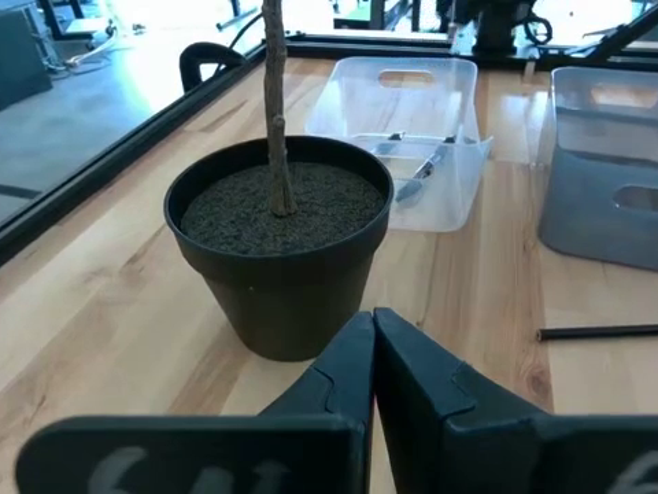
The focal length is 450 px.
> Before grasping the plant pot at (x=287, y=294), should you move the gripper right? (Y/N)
N
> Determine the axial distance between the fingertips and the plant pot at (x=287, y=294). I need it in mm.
100 millimetres
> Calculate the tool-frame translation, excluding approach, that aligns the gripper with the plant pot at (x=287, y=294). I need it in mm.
left by 31 millimetres, down by 38 millimetres
